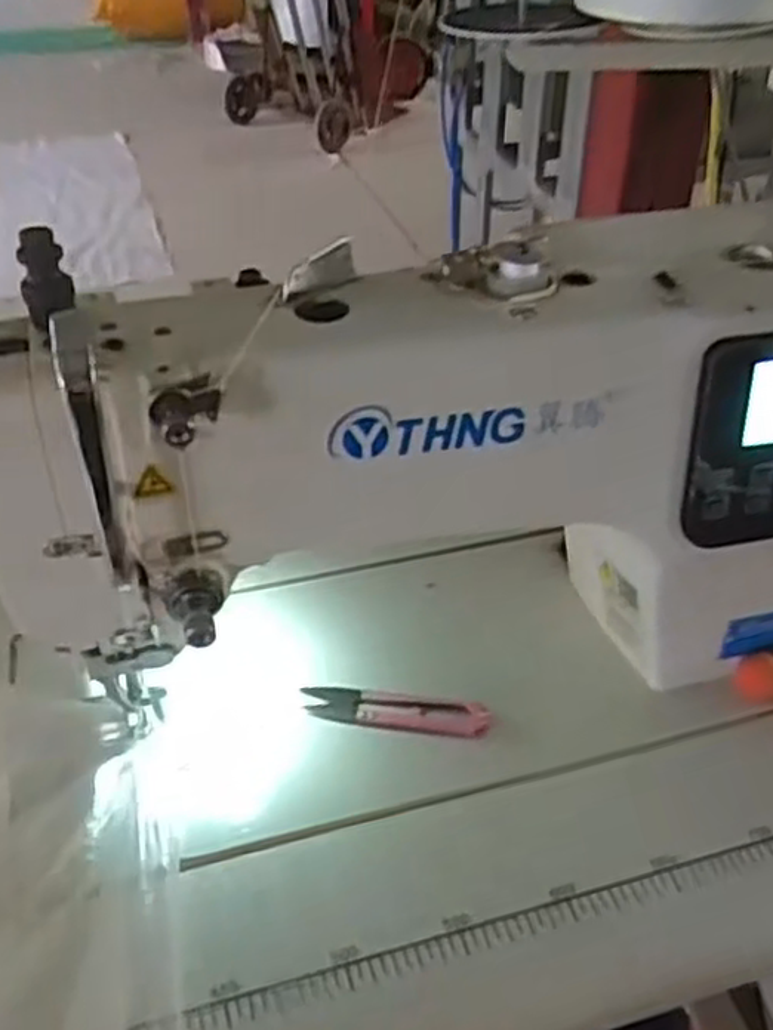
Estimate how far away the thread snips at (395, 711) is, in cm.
52.8
